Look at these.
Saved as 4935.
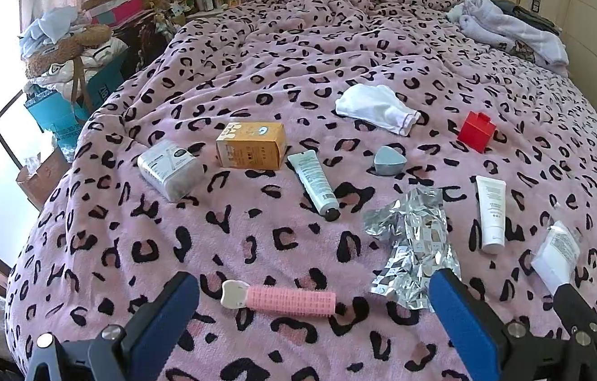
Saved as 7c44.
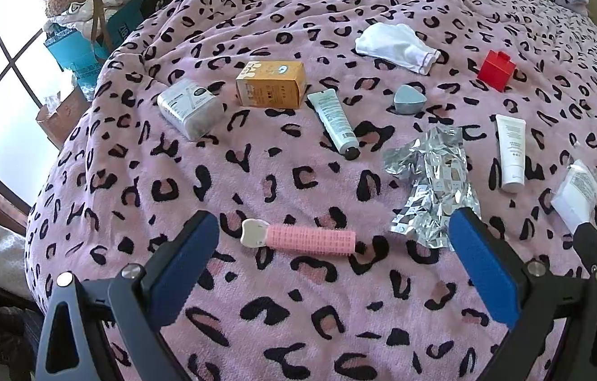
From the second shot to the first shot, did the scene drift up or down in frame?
down
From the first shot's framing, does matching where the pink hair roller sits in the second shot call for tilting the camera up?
no
